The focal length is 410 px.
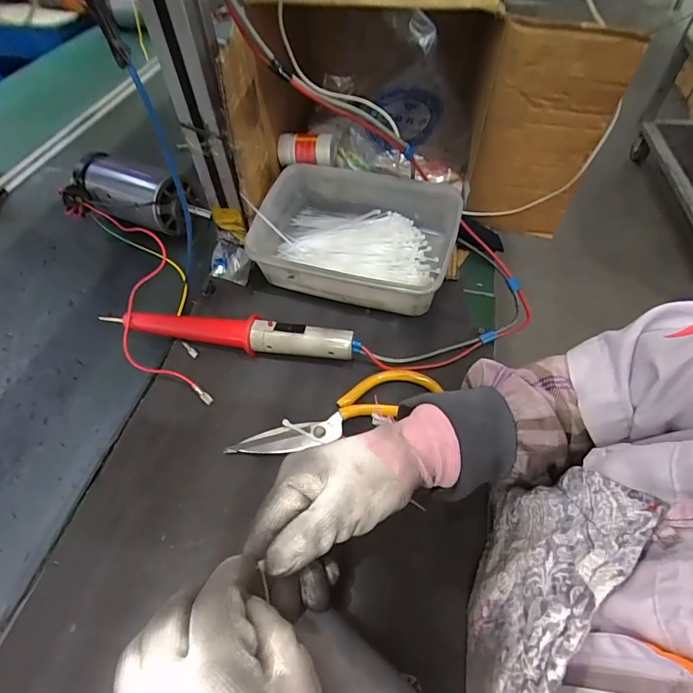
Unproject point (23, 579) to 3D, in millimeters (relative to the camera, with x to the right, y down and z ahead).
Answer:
(-259, 186, 328)

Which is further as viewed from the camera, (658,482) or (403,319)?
(403,319)

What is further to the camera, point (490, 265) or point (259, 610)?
point (490, 265)

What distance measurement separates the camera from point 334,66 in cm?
58.3

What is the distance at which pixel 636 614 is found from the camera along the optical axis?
16.7 cm

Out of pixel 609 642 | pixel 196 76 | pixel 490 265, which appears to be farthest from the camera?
pixel 490 265

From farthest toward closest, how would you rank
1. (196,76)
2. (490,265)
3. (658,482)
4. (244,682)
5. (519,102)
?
(490,265), (519,102), (196,76), (658,482), (244,682)

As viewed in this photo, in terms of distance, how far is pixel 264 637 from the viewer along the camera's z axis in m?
0.194

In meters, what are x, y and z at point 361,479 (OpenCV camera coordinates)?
(0.009, 0.078, 0.241)

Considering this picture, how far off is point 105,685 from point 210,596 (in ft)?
0.620

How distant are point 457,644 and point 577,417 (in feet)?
0.601

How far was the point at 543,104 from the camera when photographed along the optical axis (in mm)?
428

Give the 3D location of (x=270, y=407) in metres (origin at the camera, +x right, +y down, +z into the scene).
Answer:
(-0.076, 0.061, 0.408)

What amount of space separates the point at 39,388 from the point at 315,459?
1.192 feet

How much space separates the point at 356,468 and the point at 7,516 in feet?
1.086

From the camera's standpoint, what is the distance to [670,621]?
15.5cm

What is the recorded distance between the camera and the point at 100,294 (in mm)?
522

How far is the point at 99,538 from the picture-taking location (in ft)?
1.112

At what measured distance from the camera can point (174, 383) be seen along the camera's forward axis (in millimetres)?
427

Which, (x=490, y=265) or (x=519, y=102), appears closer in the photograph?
(x=519, y=102)

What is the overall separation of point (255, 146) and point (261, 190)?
0.159ft

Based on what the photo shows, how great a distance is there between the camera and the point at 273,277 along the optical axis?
1.597ft

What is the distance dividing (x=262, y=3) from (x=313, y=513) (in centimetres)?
46.0
